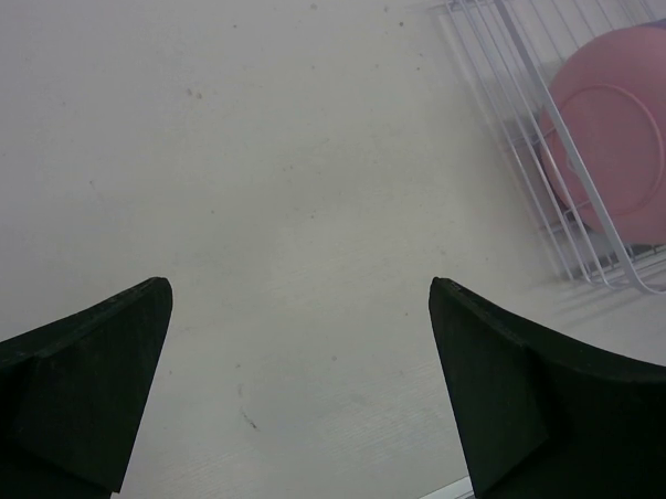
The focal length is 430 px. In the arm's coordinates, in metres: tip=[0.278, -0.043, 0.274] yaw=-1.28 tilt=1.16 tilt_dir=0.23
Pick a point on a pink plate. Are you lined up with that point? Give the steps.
Pink plate: pixel (608, 89)
Spot straight below the gripper: (272, 334)
Gap right in the image: about 0.272 m
Gap up in the image: about 0.194 m
Image right, in the arm's axes = (cos(yaw), sin(yaw)) = (cos(-1.28), sin(-1.28)) = (0.287, -0.958)
Image up, in the arm's axes = (-sin(yaw), cos(yaw)) = (0.958, 0.287)
Move = gap right * image right + gap up * image up = 0.272 * (0.287, -0.958) + 0.194 * (0.958, 0.287) = (0.264, -0.205) m
Goal = tip + move = (0.278, -0.043) + (0.264, -0.205) = (0.542, -0.248) m
Distance to move = sqrt(0.264^2 + (-0.205)^2) = 0.334 m
Lined up (within 0.02 m)? 0.334 >= 0.02, so no
